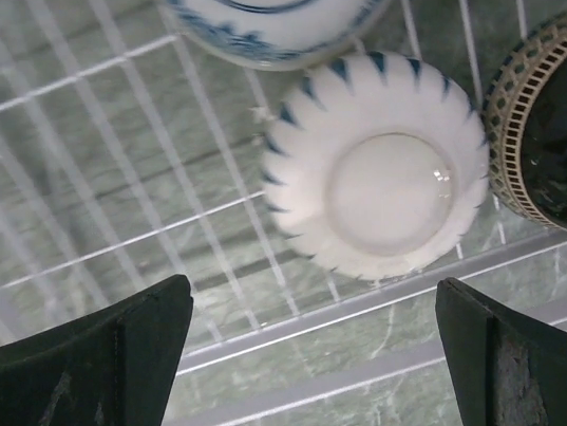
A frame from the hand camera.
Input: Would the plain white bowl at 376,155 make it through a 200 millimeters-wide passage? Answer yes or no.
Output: yes
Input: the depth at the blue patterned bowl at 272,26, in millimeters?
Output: That's 156 millimeters.
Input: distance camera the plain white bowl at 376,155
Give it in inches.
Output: Approximately 6.6 inches.
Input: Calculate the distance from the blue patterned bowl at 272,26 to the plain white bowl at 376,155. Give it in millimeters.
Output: Straight line: 63 millimeters.
